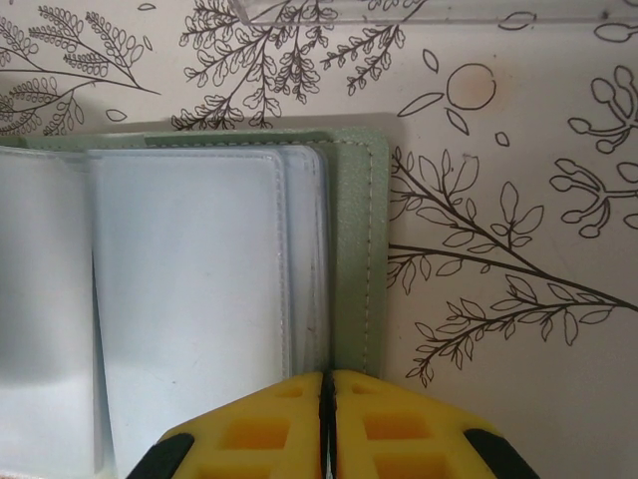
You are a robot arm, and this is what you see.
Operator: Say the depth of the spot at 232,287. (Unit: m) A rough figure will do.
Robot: 0.09 meters
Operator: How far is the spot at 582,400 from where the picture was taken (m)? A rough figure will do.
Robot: 0.08 meters
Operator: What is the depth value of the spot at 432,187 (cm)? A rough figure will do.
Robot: 8 centimeters
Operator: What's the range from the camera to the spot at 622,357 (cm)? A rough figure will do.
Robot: 8 centimeters
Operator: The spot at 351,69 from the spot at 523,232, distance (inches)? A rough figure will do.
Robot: 2 inches
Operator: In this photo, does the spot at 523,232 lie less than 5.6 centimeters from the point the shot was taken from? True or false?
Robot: false
